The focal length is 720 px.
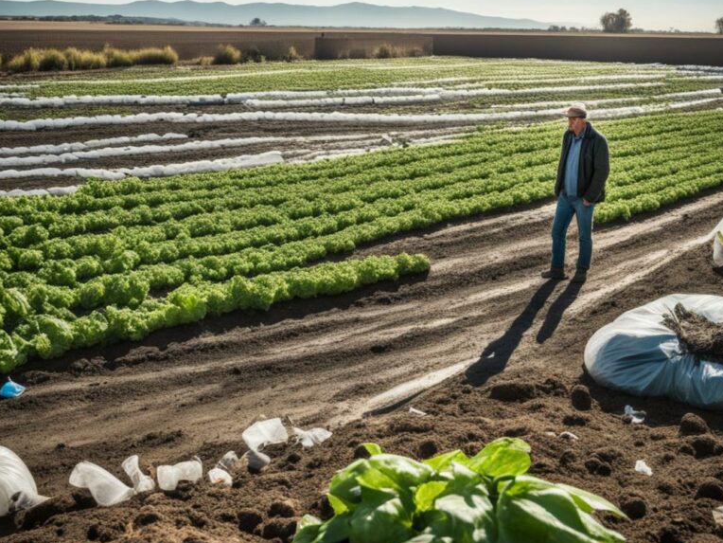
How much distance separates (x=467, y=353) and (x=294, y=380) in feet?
6.80

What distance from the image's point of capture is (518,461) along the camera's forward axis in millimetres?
3287

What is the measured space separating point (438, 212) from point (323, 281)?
398 cm

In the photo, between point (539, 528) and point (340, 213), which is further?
point (340, 213)

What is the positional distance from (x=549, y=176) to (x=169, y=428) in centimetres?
1157

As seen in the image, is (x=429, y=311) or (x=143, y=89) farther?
(x=143, y=89)

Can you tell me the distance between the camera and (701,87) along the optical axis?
35133 mm

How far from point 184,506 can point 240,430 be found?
1.77 m

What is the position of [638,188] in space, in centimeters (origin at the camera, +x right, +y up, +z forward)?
(589, 177, 1509)

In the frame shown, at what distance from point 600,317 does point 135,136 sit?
51.7 feet

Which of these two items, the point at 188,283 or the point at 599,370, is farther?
the point at 188,283

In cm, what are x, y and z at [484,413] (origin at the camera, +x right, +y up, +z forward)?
(114, -131, 662)

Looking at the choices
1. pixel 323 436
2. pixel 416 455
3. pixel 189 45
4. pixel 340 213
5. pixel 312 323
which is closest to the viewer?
pixel 416 455

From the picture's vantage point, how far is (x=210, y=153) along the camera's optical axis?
65.1 ft

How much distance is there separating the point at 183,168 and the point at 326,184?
4268mm

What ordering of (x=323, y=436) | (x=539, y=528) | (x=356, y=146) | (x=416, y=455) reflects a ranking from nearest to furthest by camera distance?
1. (x=539, y=528)
2. (x=416, y=455)
3. (x=323, y=436)
4. (x=356, y=146)

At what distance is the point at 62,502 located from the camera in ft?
18.6

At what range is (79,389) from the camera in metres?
8.07

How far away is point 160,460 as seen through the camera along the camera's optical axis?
21.6ft

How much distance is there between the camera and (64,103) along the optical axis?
25.2 metres

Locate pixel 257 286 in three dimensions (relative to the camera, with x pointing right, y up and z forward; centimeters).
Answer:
(-139, -20, 986)

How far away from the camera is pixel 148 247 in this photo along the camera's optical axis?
1152 cm

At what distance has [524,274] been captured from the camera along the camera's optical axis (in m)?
11.2
